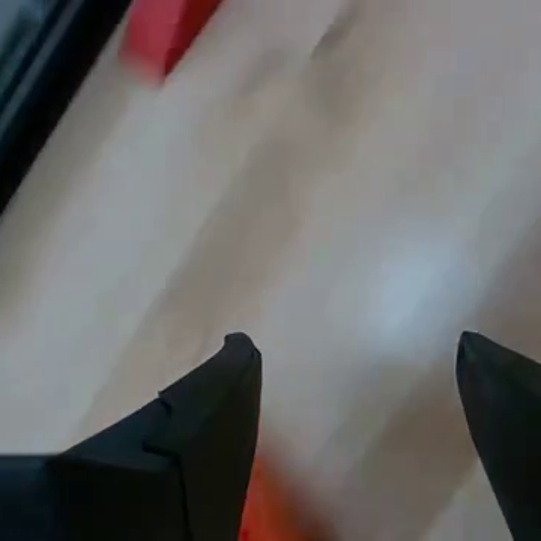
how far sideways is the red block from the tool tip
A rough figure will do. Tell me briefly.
Close to 7 cm left.
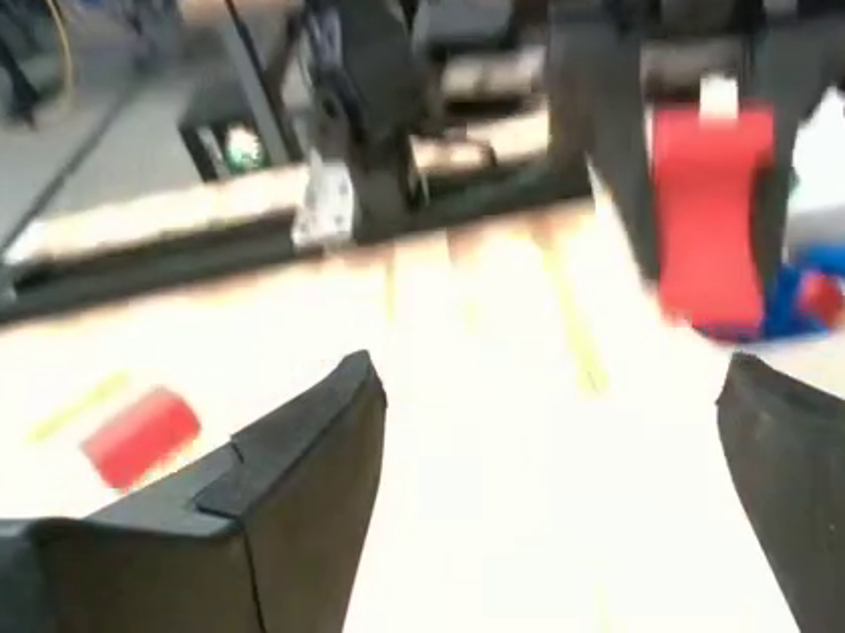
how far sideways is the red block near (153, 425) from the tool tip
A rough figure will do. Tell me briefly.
Close to 21 cm left.
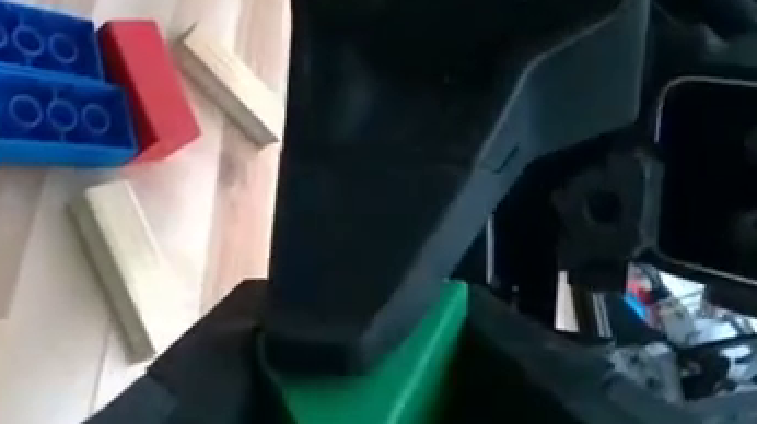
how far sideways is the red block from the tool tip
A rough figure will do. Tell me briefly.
Close to 8 cm left.
